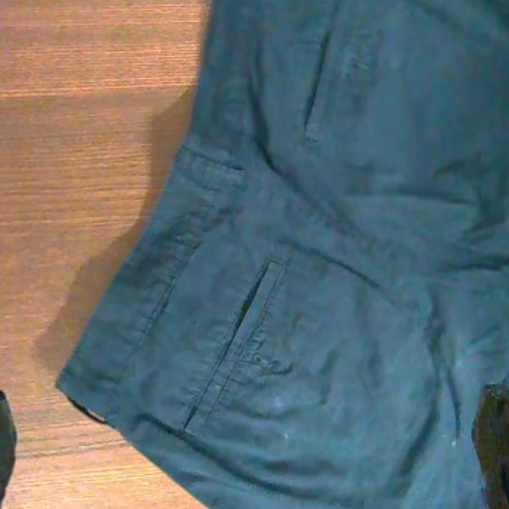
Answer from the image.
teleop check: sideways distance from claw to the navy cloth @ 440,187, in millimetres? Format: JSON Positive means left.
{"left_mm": -154}

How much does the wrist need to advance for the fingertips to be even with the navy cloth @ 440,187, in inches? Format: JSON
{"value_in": 11.5}

